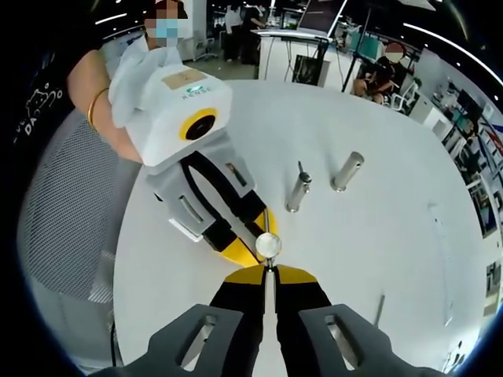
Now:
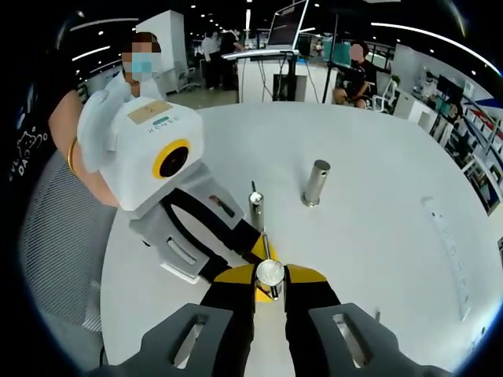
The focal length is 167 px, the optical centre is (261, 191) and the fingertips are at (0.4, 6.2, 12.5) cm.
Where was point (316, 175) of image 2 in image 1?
[349, 165]
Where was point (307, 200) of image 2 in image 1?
[336, 185]
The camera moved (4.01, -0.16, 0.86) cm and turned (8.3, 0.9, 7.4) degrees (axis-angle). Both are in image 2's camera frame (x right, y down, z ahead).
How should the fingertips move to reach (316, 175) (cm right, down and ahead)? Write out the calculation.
Match in image 1: (349, 165)
Lens distortion: too large to triangulate
Depth ≈ 18.1 cm
Right of the camera ≈ 6.1 cm
Down from the camera ≈ -1.8 cm
Offset = (right, down, depth) − fingertips = (6.1, -1.8, 18.1) − (0.4, 6.2, 12.5) = (5.7, -8.0, 5.6) cm
Is that point where the fingertips would close? no
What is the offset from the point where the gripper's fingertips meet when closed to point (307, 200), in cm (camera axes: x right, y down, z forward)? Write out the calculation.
Match in image 1: (336, 185)
Lens distortion: too large to triangulate
Depth ≈ 21.5 cm
Right of the camera ≈ 6.1 cm
Down from the camera ≈ 1.2 cm
Offset = (right, down, depth) − fingertips = (6.1, 1.2, 21.5) − (0.4, 6.2, 12.5) = (5.7, -5.0, 9.0) cm
Is that point where the fingertips would close? no
